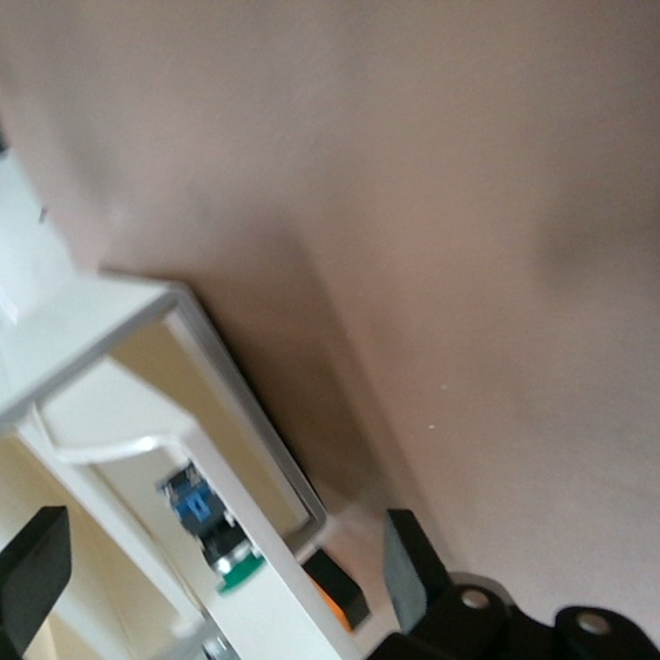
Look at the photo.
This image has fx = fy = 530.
Query: Tell me how far the end effector's fingertips are from the drawer near (x=91, y=455). In millimetres, please. Format: JSON
Result: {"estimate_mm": 132}
